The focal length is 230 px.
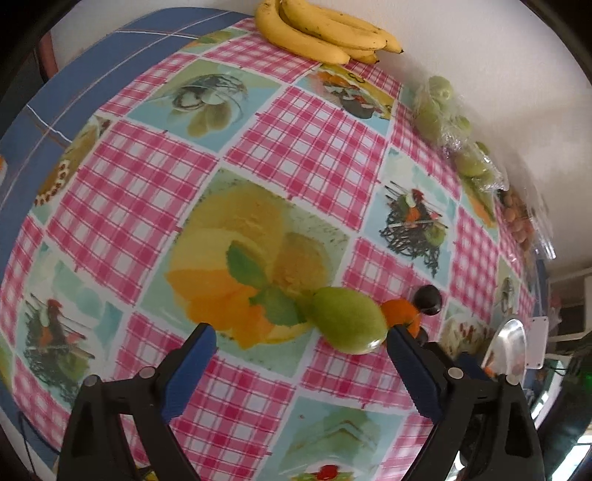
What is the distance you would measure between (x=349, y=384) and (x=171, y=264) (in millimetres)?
150

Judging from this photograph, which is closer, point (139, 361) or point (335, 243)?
point (139, 361)

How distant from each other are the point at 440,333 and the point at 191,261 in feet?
0.740

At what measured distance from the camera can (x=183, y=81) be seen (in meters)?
0.153

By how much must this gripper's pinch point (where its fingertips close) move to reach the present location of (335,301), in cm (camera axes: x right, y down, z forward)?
(2.1, -1.1, 0.1)

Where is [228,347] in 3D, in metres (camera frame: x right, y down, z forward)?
(-0.045, 0.055, 0.131)

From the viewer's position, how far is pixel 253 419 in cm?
12.4

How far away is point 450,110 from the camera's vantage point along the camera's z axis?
9.32 inches

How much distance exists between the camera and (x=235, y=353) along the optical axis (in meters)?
0.131

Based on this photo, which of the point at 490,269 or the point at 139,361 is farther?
the point at 490,269

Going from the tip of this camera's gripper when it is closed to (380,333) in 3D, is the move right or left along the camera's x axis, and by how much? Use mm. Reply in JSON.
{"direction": "right", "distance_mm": 48}

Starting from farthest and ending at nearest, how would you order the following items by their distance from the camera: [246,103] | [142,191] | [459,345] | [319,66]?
[319,66] > [459,345] > [246,103] > [142,191]

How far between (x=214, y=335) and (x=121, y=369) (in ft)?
0.269

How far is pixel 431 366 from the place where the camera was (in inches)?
2.82

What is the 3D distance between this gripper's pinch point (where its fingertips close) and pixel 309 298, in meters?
0.025

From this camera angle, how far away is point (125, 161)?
0.127 m

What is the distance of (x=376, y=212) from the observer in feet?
0.603

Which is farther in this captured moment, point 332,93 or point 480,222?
point 480,222

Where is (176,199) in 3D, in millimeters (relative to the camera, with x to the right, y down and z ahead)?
(-86, -42, 137)

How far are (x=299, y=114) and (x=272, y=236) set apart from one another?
0.125m

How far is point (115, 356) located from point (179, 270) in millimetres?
78

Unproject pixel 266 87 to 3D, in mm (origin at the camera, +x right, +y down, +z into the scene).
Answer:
(-34, -173, 177)

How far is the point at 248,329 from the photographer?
0.137 meters

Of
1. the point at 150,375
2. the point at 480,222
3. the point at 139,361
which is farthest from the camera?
the point at 480,222

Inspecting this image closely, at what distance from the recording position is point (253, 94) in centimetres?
17.1

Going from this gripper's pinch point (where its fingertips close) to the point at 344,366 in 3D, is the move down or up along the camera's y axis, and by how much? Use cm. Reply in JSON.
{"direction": "down", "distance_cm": 4.2}

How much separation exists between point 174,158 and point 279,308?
0.442 feet
